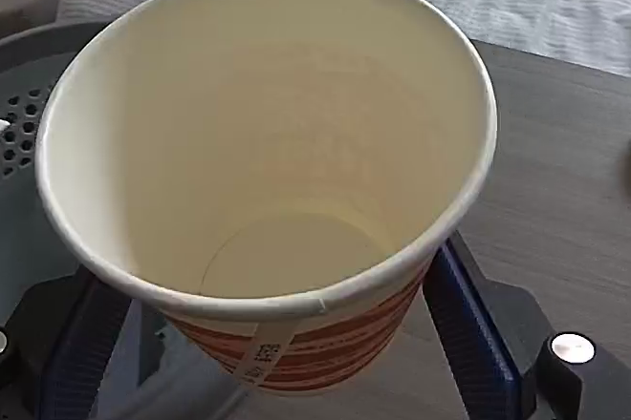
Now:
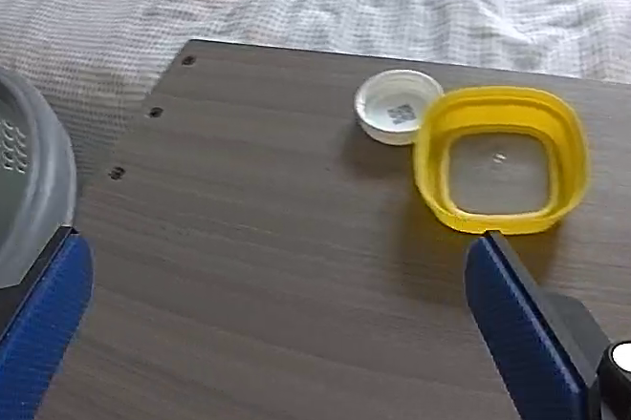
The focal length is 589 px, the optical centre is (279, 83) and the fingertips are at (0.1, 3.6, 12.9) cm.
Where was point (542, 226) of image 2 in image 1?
out of view
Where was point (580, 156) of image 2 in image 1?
out of view
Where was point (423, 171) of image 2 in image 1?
out of view
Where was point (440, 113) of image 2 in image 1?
out of view
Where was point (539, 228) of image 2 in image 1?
out of view
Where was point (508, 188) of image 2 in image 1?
out of view
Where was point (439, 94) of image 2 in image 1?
out of view
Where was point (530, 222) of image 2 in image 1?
out of view
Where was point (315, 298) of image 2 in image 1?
[606, 337]
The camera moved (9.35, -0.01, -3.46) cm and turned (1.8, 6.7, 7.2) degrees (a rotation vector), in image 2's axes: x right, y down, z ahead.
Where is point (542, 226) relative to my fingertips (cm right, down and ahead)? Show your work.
Same point in image 1: out of view, so can't triangulate
Estimated depth: about 20.7 cm
Right of the camera: about 10.2 cm
Down from the camera: about 5.6 cm
Offset = (right, down, depth) - fingertips = (10.2, 5.6, 20.7) - (0.1, 3.6, 12.9) = (10.1, 2.0, 7.8) cm
Would closing now pinch that exact spot? no
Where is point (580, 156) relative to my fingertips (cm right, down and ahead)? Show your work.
Same point in image 1: out of view, so can't triangulate
Estimated depth: about 21.5 cm
Right of the camera: about 12.2 cm
Down from the camera: about 3.0 cm
Offset = (right, down, depth) - fingertips = (12.2, 3.0, 21.5) - (0.1, 3.6, 12.9) = (12.1, -0.6, 8.6) cm
Would closing now pinch that exact spot? no
